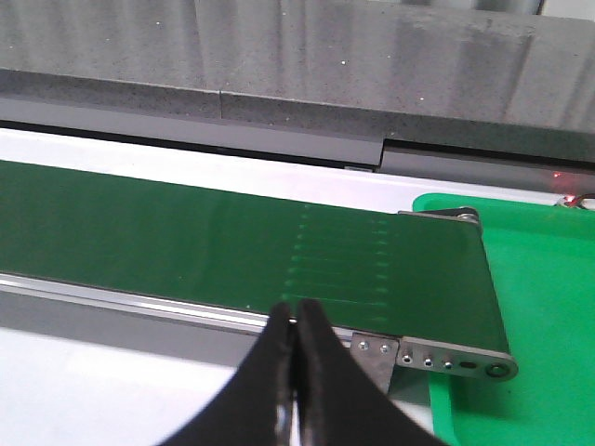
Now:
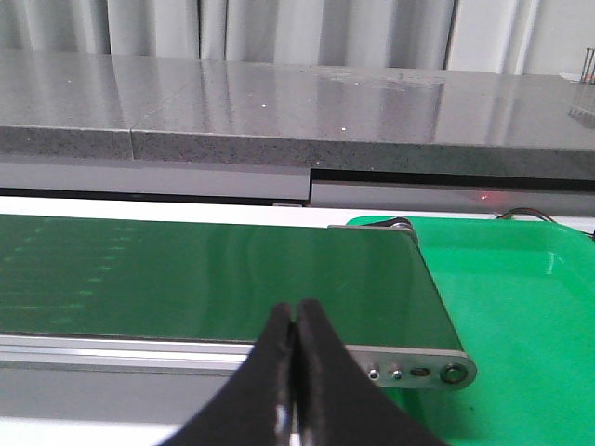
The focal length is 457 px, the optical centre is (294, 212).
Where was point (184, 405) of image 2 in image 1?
hidden
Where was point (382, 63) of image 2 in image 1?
[469, 2]
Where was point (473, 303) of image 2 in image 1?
[526, 290]
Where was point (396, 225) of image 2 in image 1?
[463, 216]
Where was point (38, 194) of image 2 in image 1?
[136, 141]
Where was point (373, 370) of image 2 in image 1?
[428, 359]
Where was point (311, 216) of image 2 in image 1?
[379, 187]
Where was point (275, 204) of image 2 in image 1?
[346, 167]
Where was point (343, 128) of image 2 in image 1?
[421, 98]
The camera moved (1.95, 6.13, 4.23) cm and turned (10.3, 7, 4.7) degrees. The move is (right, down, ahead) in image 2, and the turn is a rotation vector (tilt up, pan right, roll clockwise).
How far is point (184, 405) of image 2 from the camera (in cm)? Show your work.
In image 1: hidden, so can't triangulate
Estimated depth: about 31.8 cm
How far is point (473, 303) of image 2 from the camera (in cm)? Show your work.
In image 1: (526, 290)
Lens distortion: small
With the camera's turn undone = (526, 290) rotated by (-10.3, -7, -4.7) degrees = (477, 354)
Parallax in y = 354 - 303 = 51 px
Pixels from centre = 354 - 212 = 142 px
Depth = (focal length * move down - pixels from centre * move ahead) / parallax = (457 * 6.13 - 142 * 4.23) / 51 = (2801.41 - 600.66) / 51 = 2200.75 / 51 = 43.2 cm
